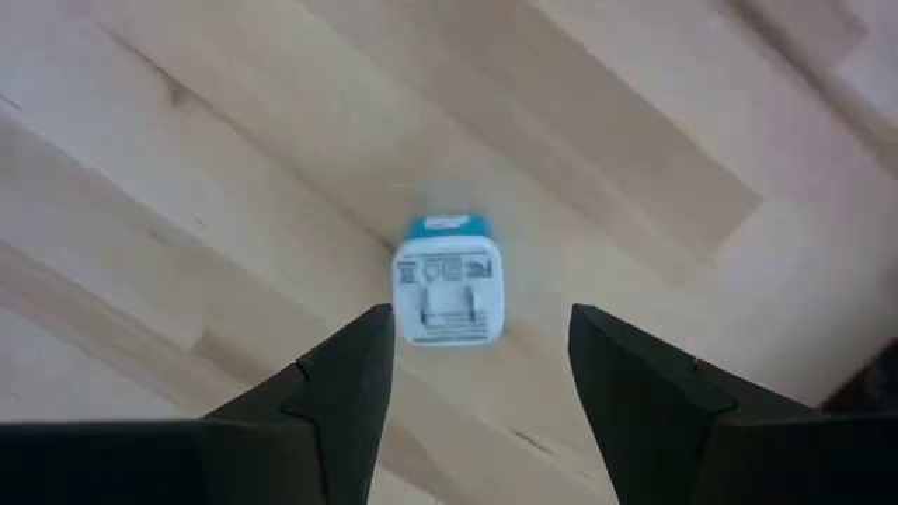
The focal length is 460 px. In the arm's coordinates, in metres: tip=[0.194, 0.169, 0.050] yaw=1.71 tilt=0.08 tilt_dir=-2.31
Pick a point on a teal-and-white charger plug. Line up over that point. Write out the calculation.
Teal-and-white charger plug: at (446, 260)
Spot straight below the gripper: (487, 270)
Gap right in the picture ≈ -0.013 m
Gap up in the picture ≈ 0.004 m
Picture right, in the arm's axes = (cos(yaw), sin(yaw)) = (cos(1.71), sin(1.71)) = (-0.139, 0.990)
Picture up, in the arm's axes = (-sin(yaw), cos(yaw)) = (-0.990, -0.139)
Move = gap right × picture right + gap up × picture up = -0.013 × (-0.139, 0.990) + 0.004 × (-0.990, -0.139) = (-0.002, -0.013) m
Target = tip + move = (0.194, 0.169) + (-0.002, -0.013) = (0.192, 0.156) m
Distance to move = √((-0.002)² + (-0.013)²) = 0.013 m
Lined up before moving (within 0.02 m)? 0.013 < 0.02, so yes
